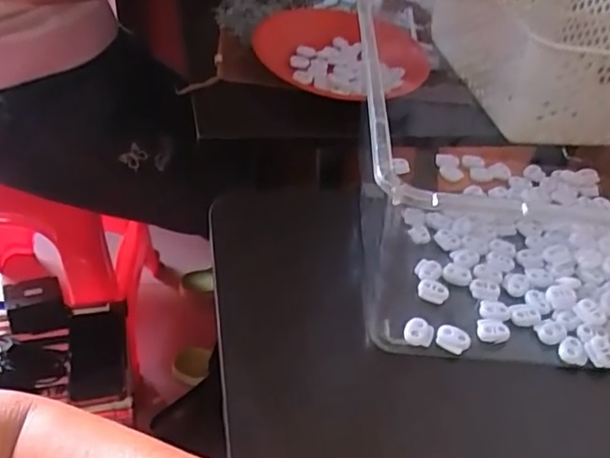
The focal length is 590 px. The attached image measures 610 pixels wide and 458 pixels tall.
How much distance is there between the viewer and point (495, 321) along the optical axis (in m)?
0.41

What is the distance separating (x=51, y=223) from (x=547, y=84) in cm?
71.3

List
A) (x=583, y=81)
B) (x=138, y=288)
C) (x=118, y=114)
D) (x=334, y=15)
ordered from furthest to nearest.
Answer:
(x=138, y=288)
(x=118, y=114)
(x=334, y=15)
(x=583, y=81)

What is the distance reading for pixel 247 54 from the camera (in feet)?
2.25

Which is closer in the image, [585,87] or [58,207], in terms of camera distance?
[585,87]

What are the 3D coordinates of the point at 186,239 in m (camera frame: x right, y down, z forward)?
(-0.285, 0.025, 1.442)

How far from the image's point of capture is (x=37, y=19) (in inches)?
27.95

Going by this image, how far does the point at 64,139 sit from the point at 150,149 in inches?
4.36

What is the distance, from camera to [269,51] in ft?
2.21

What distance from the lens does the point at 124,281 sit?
1393 mm

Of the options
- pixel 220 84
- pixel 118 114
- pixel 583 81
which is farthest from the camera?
pixel 118 114

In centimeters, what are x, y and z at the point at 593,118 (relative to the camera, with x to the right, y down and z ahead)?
(29.3, -11.1, 59.6)

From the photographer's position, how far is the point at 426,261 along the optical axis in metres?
0.45

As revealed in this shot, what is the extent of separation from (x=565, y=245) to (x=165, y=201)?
577mm

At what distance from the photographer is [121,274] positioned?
1382 mm

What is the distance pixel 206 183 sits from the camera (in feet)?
2.81

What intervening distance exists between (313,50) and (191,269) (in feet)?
2.95

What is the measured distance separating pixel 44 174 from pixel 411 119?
0.52 meters

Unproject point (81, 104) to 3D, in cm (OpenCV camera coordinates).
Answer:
(-29.5, -16.4, 80.1)

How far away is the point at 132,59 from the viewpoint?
2.628ft

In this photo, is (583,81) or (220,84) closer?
(583,81)

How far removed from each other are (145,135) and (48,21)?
181 millimetres

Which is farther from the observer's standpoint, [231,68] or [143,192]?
[143,192]
